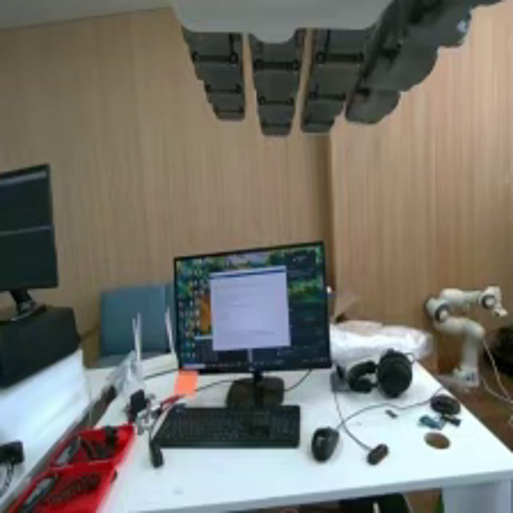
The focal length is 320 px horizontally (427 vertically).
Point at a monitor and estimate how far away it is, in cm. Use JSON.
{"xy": [253, 308], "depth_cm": 109.9}
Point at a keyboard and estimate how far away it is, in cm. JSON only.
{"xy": [227, 427], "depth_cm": 95.4}
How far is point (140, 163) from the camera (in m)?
2.65
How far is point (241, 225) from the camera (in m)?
2.64
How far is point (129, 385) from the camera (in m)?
1.19
